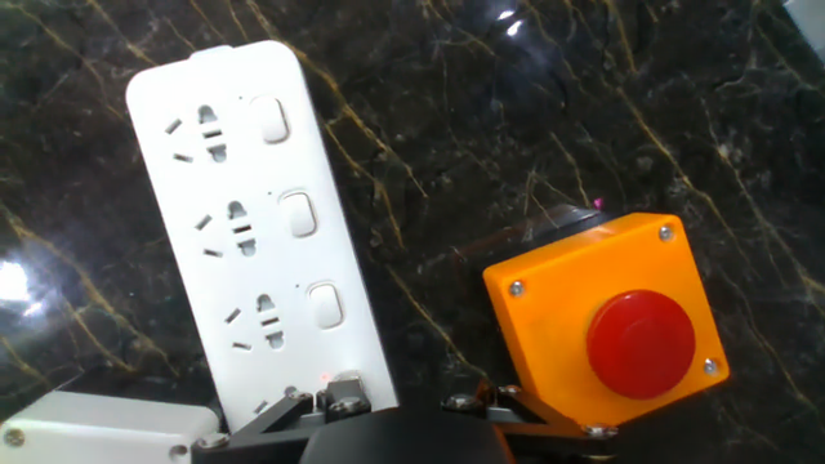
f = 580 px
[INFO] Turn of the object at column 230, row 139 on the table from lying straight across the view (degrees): 74 deg
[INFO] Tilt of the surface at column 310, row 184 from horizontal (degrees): 3 deg
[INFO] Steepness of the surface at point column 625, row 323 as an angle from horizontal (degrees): 12 deg
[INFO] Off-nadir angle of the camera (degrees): 6 deg
